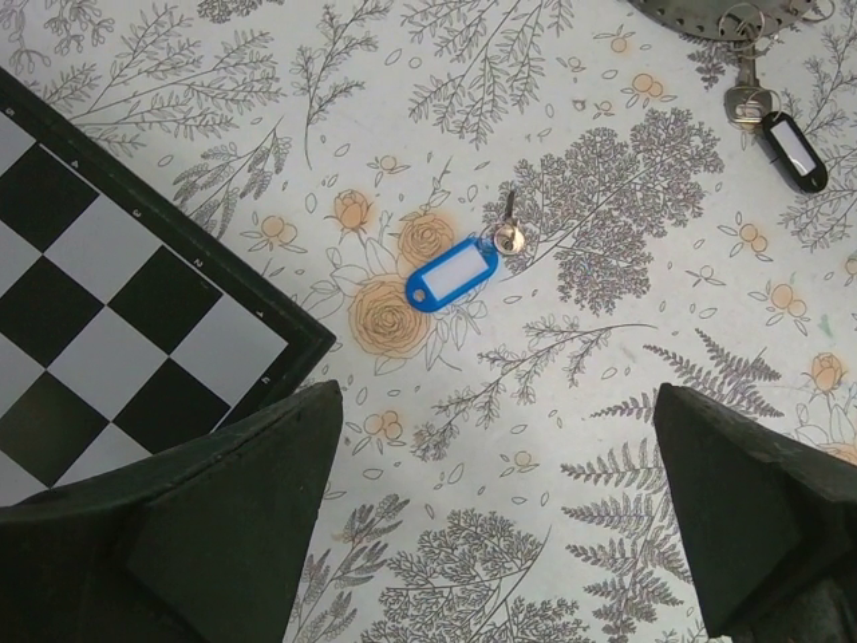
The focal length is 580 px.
### If you covered the half of the photo that does show the black-tagged key at x=798, y=157, which half would stay visible, left or right?
[1] right
[2] left
[2]

### Suppose the image is mirrored so that its top and bottom trade places. Is the black-tagged key at x=798, y=157 then on the left or right side?
[1] right
[2] left
[1]

### After a left-right mirror of this image, would the part of the chequered board at x=115, y=340 sit in the right or left half?
[1] left
[2] right
[2]

